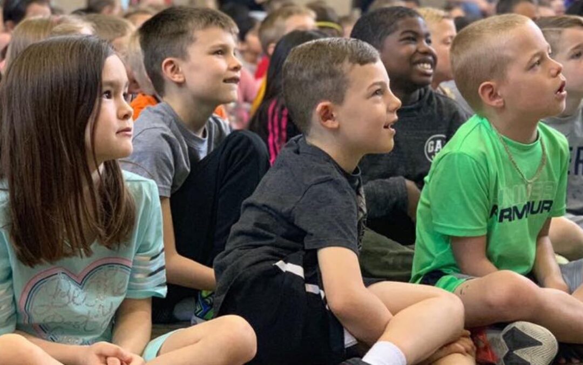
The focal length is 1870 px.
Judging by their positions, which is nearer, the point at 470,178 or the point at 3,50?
the point at 470,178

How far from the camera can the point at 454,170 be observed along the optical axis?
14.2 ft

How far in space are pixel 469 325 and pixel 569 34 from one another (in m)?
1.51

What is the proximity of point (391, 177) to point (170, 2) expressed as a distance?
8607 millimetres

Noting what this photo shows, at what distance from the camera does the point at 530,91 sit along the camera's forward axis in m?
4.51

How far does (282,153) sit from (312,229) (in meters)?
0.32

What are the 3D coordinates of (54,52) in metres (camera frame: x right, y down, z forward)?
(-0.45, -0.25, 3.57)

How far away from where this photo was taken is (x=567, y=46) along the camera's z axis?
5.41m

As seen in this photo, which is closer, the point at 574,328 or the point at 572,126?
the point at 574,328

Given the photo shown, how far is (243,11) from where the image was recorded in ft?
40.0

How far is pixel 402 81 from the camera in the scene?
540 centimetres

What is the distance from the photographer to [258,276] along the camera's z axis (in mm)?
3810

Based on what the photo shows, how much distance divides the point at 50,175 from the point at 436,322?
0.85 m

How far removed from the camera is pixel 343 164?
401 cm

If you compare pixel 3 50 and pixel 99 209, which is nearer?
pixel 99 209

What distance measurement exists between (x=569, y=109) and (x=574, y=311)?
143cm

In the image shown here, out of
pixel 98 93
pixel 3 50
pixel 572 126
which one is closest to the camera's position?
pixel 98 93

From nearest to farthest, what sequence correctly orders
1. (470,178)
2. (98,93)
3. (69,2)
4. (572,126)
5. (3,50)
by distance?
(98,93) < (470,178) < (572,126) < (3,50) < (69,2)

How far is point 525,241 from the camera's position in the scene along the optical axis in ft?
14.6

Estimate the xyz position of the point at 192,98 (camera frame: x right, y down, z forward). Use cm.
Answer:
(-26, -22, 484)

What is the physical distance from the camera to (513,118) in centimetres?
451

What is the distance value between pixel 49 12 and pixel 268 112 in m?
3.38

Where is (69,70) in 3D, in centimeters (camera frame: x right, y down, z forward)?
(-42, -21, 355)
